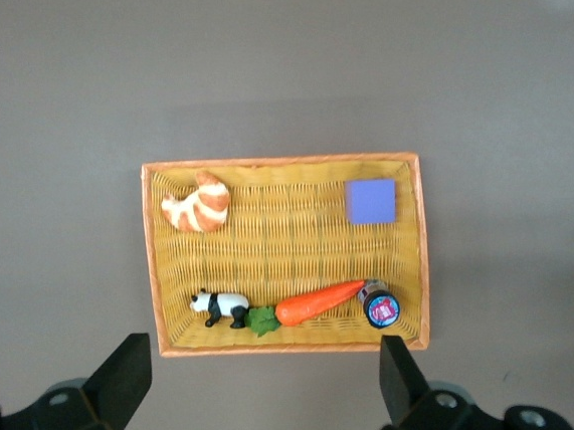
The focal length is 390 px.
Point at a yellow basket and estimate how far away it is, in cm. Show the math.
Position in the image: (288, 242)
Edges: (148, 260), (426, 250)
Span in the image = √((426 − 148)² + (260 − 250)²) = 278 px
Actual span ≈ 39.9 cm
Distance = focal length × actual span ÷ span in the image = 390 × 39.9 ÷ 278 = 56.0 cm
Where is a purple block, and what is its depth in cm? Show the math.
Position in the image: (370, 199)
Edges: (346, 201), (394, 201)
Span in the image = 394 − 346 = 48 px
Actual span ≈ 6.7 cm
Distance = focal length × actual span ÷ span in the image = 390 × 6.7 ÷ 48 = 54.4 cm
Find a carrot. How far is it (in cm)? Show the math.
Position in the image: (301, 307)
Edges: (277, 316), (360, 289)
Span in the image = √((360 − 277)² + (316 − 289)²) = 87 px
Actual span ≈ 13.3 cm
Distance = focal length × actual span ÷ span in the image = 390 × 13.3 ÷ 87 = 59.6 cm
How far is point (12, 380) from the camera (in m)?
0.64
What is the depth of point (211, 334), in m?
0.59
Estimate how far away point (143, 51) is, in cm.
60.9
